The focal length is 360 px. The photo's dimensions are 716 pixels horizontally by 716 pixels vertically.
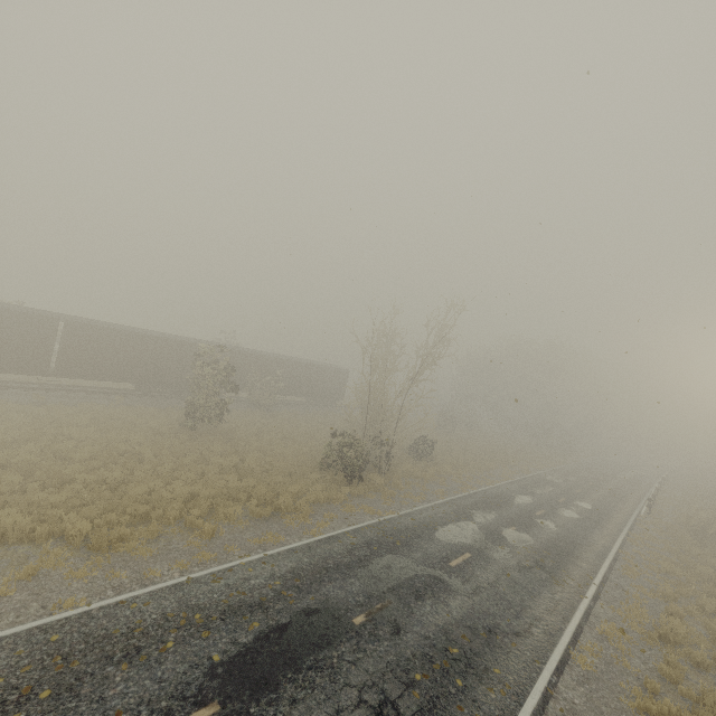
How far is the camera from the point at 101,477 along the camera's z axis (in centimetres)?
1387

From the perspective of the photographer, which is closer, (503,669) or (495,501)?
(503,669)

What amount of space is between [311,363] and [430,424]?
1864cm

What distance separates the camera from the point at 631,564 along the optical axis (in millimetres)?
16672

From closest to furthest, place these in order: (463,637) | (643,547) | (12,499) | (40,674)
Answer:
(40,674)
(463,637)
(12,499)
(643,547)

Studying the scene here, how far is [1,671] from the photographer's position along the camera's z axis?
239 inches

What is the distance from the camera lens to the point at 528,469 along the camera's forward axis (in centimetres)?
3322

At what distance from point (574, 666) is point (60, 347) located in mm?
28769

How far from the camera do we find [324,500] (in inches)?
637

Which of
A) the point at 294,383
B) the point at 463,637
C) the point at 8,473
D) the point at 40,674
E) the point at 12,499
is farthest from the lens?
the point at 294,383

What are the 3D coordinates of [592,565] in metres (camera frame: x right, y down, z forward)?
(10.01, 8.87, 15.30)

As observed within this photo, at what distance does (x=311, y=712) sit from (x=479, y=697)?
12.1 ft

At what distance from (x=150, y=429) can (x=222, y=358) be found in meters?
10.4

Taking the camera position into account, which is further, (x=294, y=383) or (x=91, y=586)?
(x=294, y=383)

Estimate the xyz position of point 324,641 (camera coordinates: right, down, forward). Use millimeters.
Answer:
(-743, 6387, 8062)

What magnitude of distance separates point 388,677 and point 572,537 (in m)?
14.6

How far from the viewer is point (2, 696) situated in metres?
5.68

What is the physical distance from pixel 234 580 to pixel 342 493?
8109 mm

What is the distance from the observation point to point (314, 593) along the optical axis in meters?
9.62

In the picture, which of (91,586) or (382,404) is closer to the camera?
(91,586)

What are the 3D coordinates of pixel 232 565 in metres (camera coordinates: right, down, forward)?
(-3.59, 5.92, 10.22)

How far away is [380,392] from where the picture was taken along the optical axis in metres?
21.7
